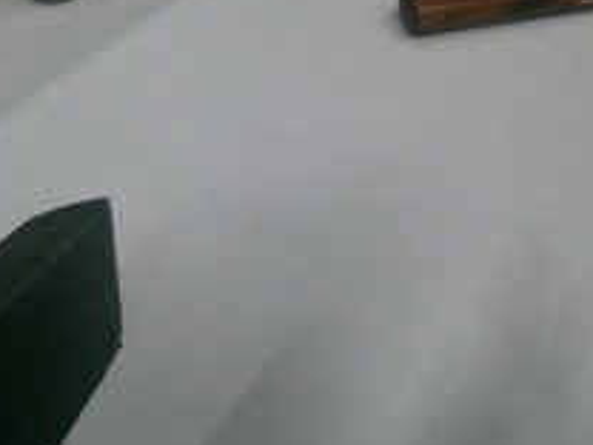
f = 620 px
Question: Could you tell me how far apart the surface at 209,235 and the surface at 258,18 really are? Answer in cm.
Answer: 8.5 cm

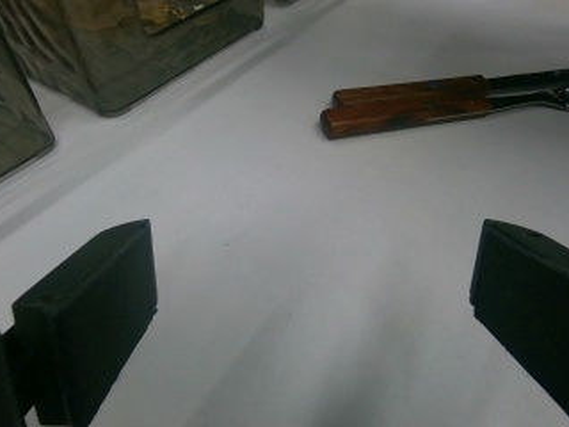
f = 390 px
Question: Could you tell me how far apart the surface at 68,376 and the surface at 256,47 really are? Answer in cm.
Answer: 25.1 cm

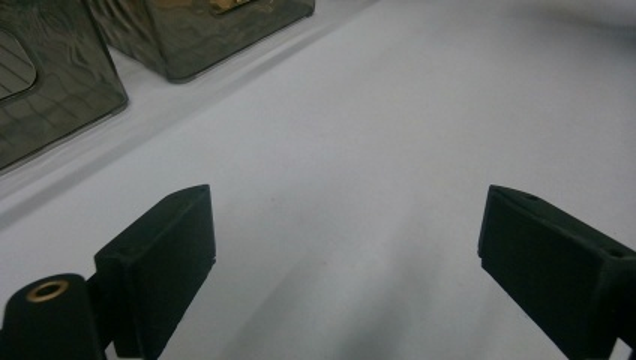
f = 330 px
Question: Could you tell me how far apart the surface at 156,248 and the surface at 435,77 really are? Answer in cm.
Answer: 22.2 cm

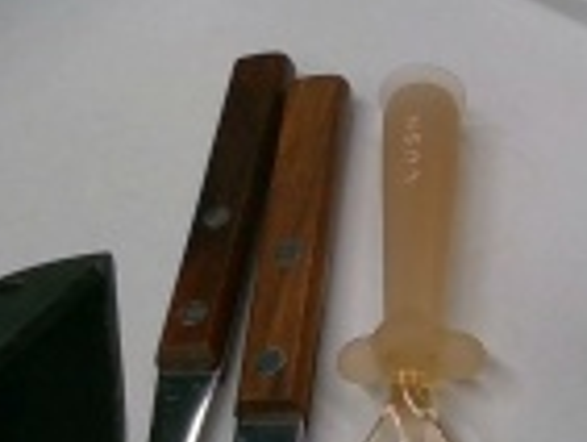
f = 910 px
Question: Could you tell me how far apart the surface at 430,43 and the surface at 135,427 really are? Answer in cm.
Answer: 12.8 cm

